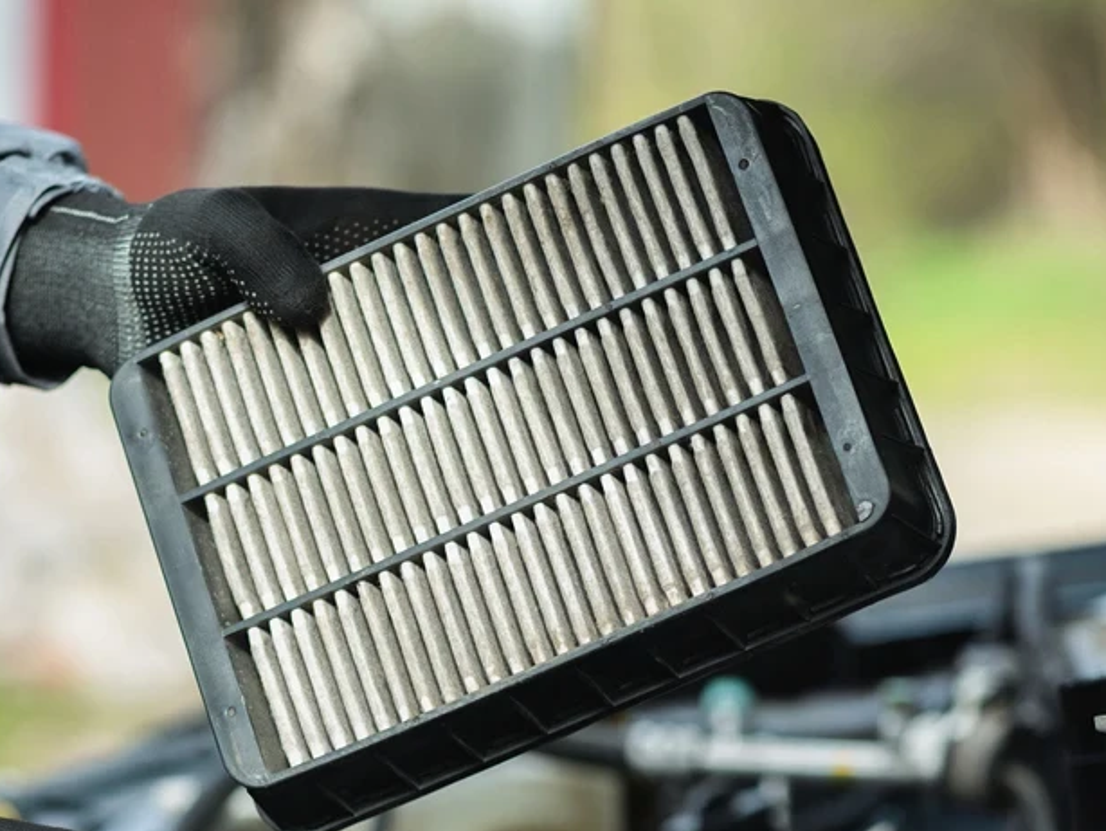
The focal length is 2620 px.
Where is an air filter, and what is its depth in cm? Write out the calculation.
Pixel: (532, 462)
Edges: (186, 635), (863, 296)
Span in the image = √((863 − 186)² + (635 − 296)²) = 757 px
Real span ≈ 27.0 cm
Depth = focal length × real span ÷ span in the image = 2620 × 27.0 ÷ 757 = 93.4 cm
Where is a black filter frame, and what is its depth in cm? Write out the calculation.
Pixel: (631, 649)
Edges: (213, 721), (890, 354)
Span in the image = √((890 − 213)² + (721 − 354)²) = 770 px
Real span ≈ 27.3 cm
Depth = focal length × real span ÷ span in the image = 2620 × 27.3 ÷ 770 = 92.9 cm
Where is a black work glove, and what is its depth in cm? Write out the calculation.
Pixel: (182, 264)
Edges: (6, 307), (456, 199)
Span in the image = √((456 − 6)² + (307 − 199)²) = 463 px
Real span ≈ 17.9 cm
Depth = focal length × real span ÷ span in the image = 2620 × 17.9 ÷ 463 = 101.3 cm
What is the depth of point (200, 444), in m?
0.96
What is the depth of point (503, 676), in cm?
92.3
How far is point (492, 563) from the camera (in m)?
0.93
